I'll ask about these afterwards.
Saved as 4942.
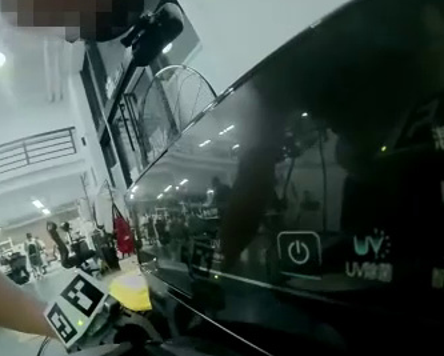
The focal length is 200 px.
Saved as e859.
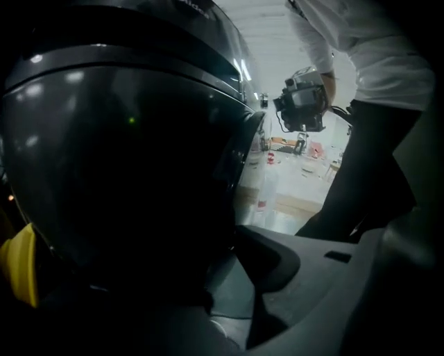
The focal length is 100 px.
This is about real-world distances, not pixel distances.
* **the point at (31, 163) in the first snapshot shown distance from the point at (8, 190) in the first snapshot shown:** 0.9 m
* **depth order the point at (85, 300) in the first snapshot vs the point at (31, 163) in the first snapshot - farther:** the point at (31, 163) in the first snapshot
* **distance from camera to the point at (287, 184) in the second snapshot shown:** 2.1 m
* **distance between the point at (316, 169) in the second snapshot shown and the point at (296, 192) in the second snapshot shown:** 2.3 m
